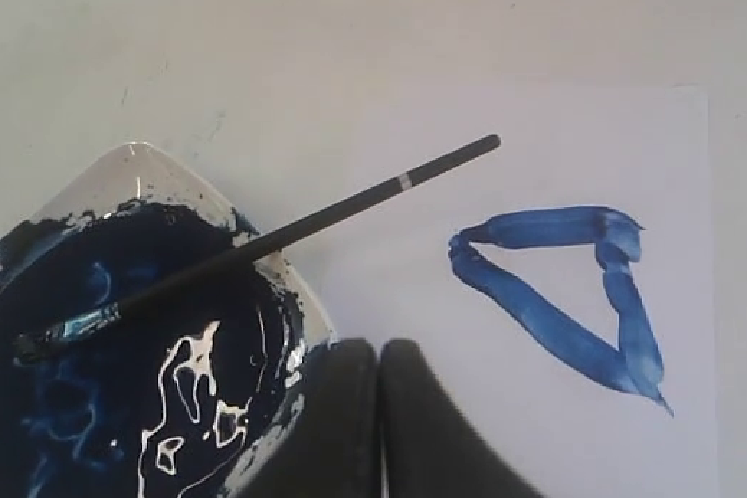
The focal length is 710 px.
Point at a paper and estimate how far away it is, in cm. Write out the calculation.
Pixel: (593, 402)
Edge pixels: (365, 338), (712, 329)
Size in pixels = √((712 - 365)² + (338 - 329)²) = 347 px
Real size ≈ 17.9 cm
Distance from the camera = focal length · real size / size in pixels = 710 · 17.9 / 347 = 36.6 cm
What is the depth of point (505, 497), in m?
0.072
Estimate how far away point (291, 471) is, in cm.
7.9
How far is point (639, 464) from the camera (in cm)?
33.8
